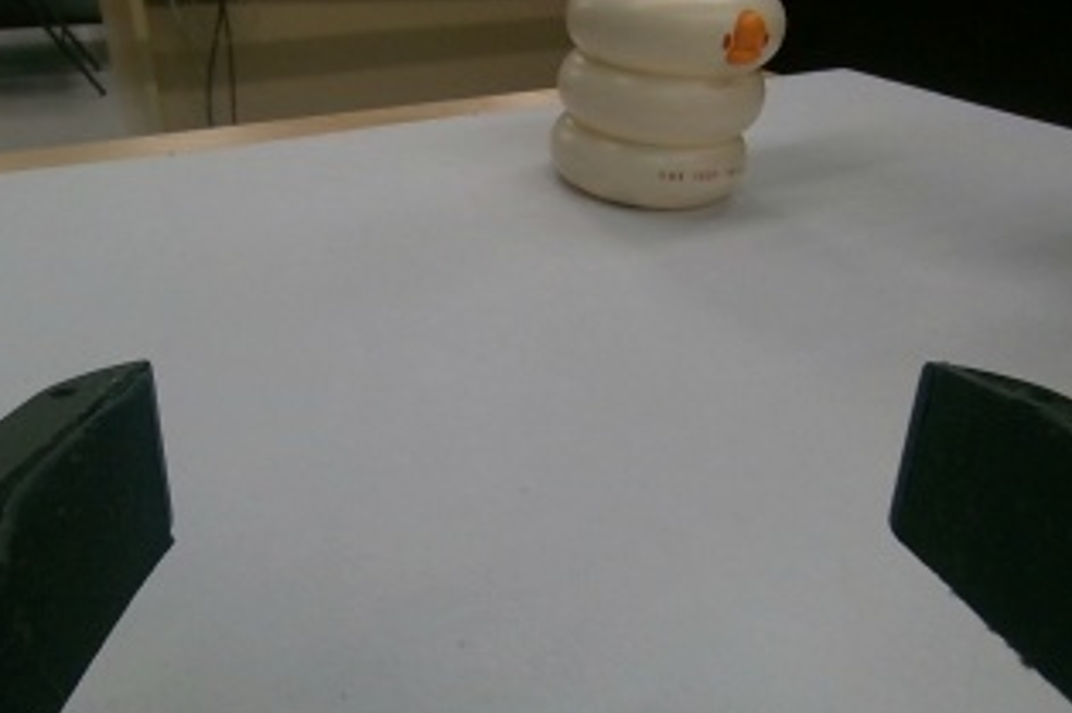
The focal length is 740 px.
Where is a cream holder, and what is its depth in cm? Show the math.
Location: (660, 83)
Edges: (562, 77), (758, 102)
Span in the image = sqrt((758 - 562)**2 + (102 - 77)**2) = 198 px
True span ~ 9.4 cm
Distance = focal length * true span / span in the image = 740 * 9.4 / 198 = 35.1 cm
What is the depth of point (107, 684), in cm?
15.4
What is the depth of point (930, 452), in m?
0.091
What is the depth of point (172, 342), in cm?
25.7
